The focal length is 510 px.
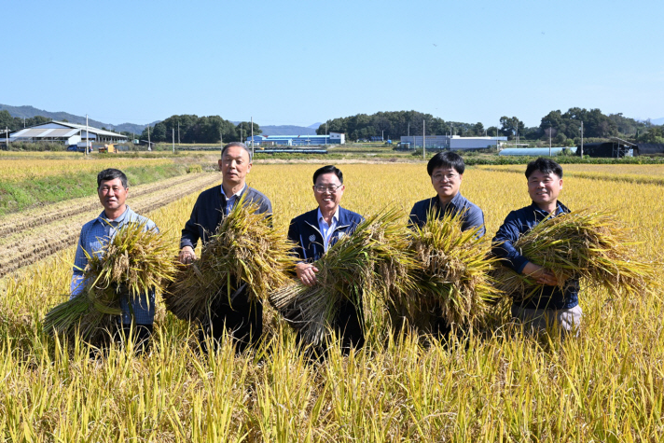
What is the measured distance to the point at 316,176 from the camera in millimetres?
3186

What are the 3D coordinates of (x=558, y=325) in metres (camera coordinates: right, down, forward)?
(1.34, 0.62, 3.04)

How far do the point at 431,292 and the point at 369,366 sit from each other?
0.53m

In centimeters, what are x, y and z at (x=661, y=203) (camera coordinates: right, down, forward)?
(664, -36, 1039)

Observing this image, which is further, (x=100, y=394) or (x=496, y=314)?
(x=496, y=314)

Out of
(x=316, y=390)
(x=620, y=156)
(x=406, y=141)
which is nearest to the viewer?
(x=316, y=390)

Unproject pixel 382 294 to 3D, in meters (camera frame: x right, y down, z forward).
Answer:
(0.28, 0.40, 2.83)

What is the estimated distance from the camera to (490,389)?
2341mm

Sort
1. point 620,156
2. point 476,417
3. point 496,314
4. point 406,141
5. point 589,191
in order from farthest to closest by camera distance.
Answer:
1. point 406,141
2. point 620,156
3. point 589,191
4. point 496,314
5. point 476,417

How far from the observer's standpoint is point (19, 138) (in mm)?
60388

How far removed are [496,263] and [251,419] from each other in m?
1.66

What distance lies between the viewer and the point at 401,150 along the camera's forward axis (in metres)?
66.0

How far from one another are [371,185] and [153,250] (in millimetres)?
14229

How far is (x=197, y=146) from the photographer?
7379 centimetres

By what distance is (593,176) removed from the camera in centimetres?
2226

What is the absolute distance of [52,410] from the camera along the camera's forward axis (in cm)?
219

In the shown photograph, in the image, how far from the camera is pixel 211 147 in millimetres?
70498

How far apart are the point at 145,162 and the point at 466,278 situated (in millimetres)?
30709

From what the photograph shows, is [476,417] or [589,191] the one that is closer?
[476,417]

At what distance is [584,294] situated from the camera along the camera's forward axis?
413 cm

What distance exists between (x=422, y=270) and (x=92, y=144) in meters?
61.7

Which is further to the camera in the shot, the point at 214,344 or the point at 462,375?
the point at 214,344

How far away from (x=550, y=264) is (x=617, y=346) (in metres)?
0.68
